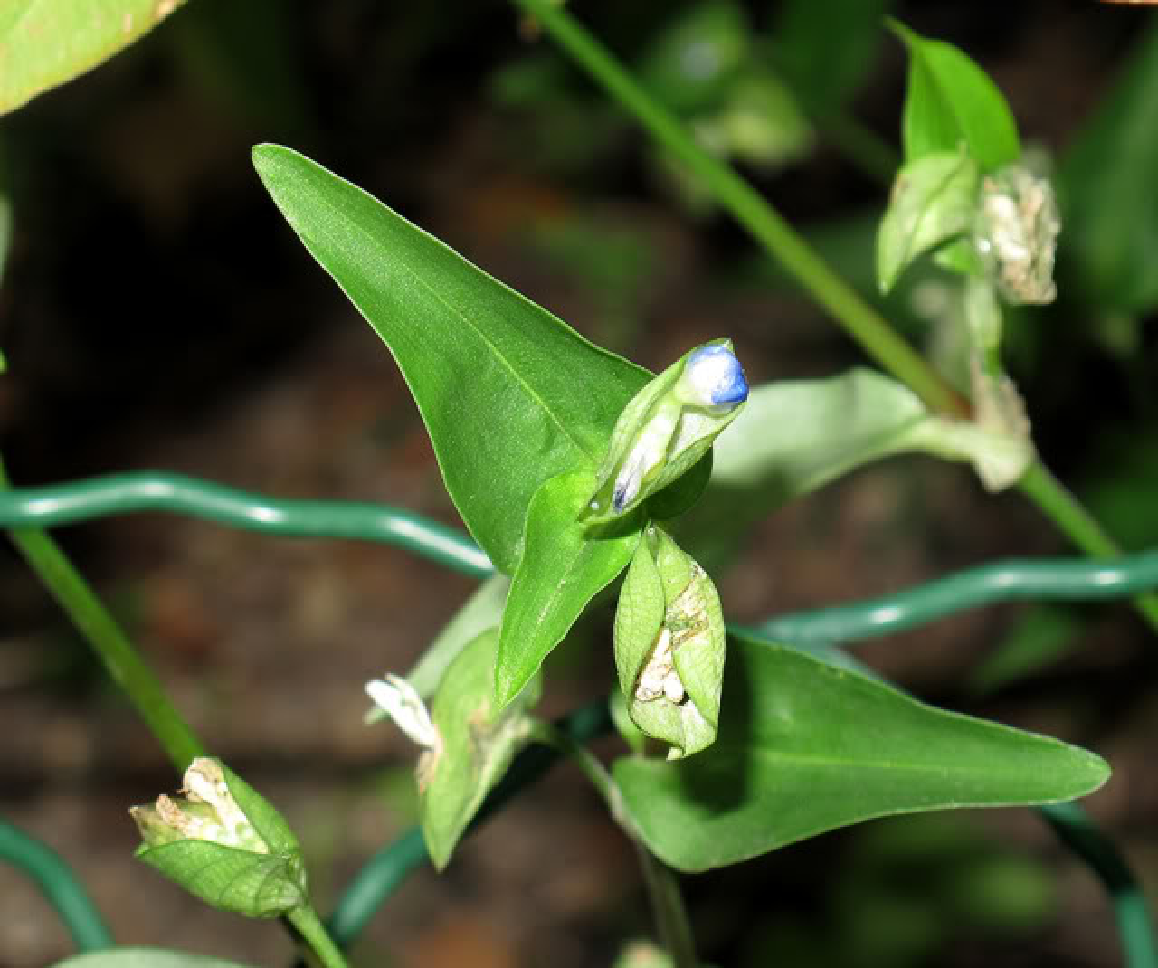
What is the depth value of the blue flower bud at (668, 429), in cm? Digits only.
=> 22.2
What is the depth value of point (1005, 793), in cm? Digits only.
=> 24.5
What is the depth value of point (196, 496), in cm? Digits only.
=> 31.3
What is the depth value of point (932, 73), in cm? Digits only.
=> 29.8
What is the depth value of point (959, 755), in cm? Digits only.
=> 24.8
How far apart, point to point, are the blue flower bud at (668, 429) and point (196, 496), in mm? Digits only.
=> 109
